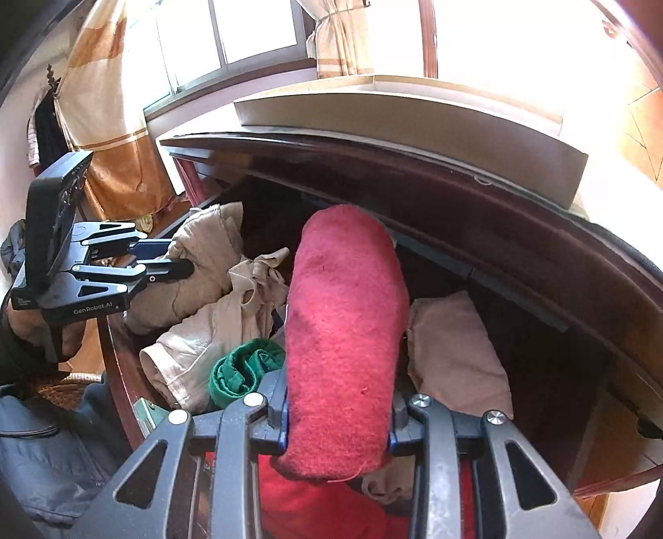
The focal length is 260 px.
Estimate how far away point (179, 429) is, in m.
0.053
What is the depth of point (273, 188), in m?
0.319
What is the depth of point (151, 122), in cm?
111.0
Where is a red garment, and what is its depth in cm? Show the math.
Location: (348, 304)
Endpoints: (286, 339), (398, 347)
Apparent span = sqrt((398 - 286)**2 + (347 - 339)**2) = 112 px
Real span ~ 3.6 cm
Distance = focal length * real span / apparent span = 260 * 3.6 / 112 = 8.4 cm
